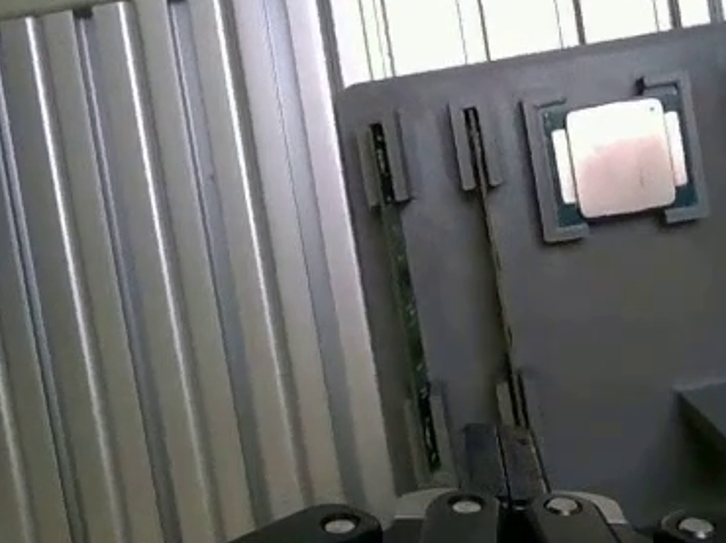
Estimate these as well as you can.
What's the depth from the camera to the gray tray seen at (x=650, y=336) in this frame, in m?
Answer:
0.304 metres
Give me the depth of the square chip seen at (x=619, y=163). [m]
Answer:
0.286 metres
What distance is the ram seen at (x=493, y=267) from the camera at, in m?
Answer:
0.310 metres
